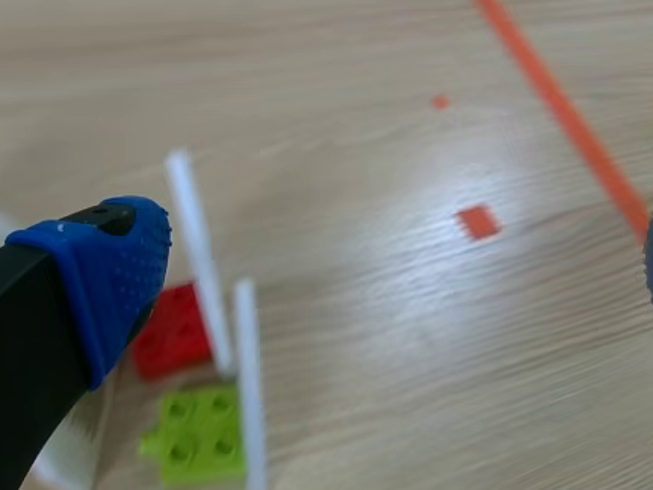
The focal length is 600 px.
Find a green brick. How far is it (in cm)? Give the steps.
Location: (198, 436)
Endpoints: (141, 442), (242, 429)
Span in pixels = √((242 − 141)² + (442 − 429)²) = 102 px
Real span ≈ 3.8 cm
Distance from the camera = focal length × real span / span in pixels = 600 × 3.8 / 102 = 22.4 cm
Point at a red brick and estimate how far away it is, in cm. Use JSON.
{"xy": [171, 333], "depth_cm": 24.7}
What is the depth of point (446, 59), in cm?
38.9
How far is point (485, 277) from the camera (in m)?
0.303
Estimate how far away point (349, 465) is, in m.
0.243
